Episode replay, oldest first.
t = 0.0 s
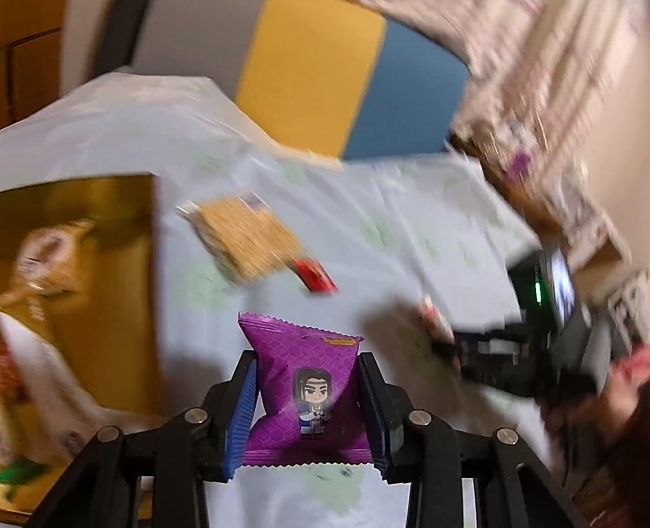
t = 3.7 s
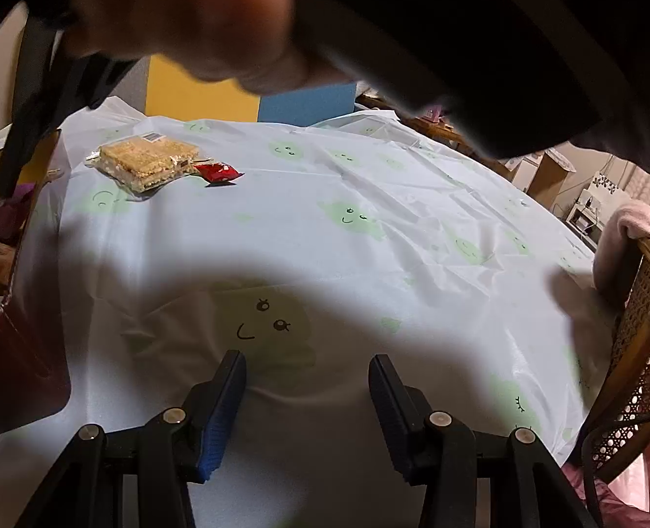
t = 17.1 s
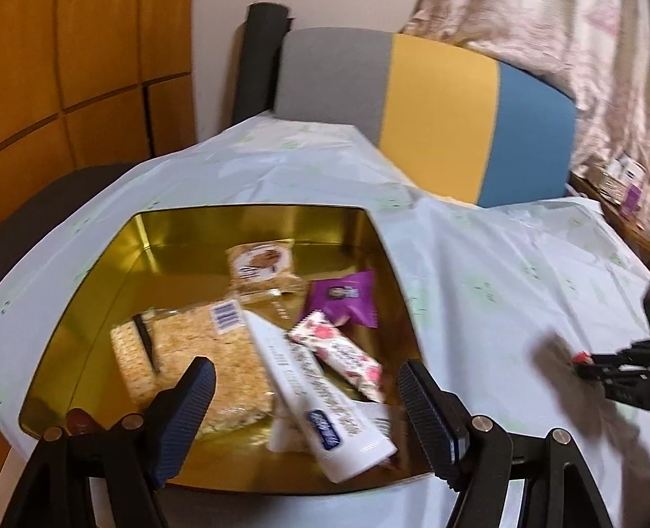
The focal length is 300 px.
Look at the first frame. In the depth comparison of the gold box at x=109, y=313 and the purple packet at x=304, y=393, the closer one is the purple packet.
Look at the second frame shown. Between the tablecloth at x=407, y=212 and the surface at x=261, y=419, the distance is 10.1 in.
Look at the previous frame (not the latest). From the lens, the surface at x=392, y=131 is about 34.5 in away.
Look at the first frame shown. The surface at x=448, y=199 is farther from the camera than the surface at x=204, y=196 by 21.7 in.
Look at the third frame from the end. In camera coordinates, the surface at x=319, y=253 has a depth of 12.6 in.
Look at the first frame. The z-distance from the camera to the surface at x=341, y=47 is 29.9 in.
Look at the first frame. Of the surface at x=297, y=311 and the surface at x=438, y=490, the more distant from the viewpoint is the surface at x=297, y=311.
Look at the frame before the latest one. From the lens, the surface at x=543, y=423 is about 5.2 in away.
